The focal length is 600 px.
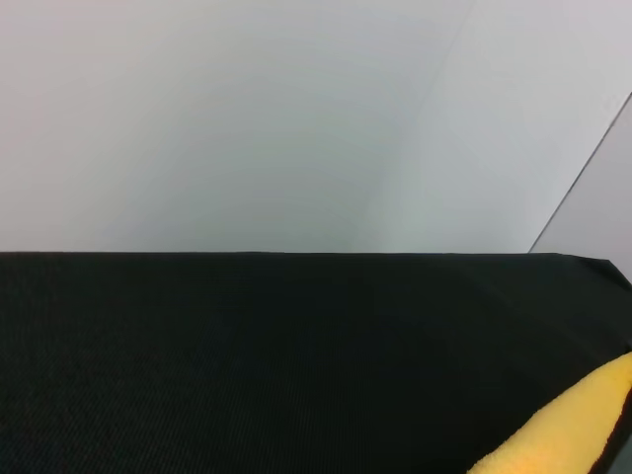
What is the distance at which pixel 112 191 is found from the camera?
473 millimetres

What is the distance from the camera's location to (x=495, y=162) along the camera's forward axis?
0.725 meters

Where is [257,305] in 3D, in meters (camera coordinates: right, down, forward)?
(-0.039, 0.048, 0.443)

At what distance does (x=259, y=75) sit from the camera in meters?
0.485

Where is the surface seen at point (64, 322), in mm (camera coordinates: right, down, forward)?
(-144, 48, 356)

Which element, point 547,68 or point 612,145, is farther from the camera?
point 612,145

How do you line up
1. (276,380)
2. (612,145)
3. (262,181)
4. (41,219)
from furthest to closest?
(612,145) > (262,181) > (41,219) > (276,380)

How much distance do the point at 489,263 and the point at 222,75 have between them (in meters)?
0.389

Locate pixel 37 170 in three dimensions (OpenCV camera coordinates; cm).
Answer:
(-19.4, -5.0, 43.3)

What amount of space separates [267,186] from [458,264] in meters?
0.238

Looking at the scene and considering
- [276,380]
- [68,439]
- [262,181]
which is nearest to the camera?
[68,439]

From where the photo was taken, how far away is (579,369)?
542 mm

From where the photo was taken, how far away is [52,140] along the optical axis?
42.7 centimetres

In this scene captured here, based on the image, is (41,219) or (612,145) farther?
(612,145)

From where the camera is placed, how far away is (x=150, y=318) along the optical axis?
387mm

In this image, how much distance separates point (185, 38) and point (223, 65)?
3.8cm

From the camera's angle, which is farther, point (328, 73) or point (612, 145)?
point (612, 145)

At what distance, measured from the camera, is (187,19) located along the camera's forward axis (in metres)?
0.430

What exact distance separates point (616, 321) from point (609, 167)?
10.23 inches

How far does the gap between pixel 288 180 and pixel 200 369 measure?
0.808 feet

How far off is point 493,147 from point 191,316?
0.450 m

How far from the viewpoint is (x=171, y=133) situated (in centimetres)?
47.2

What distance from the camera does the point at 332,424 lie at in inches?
14.42
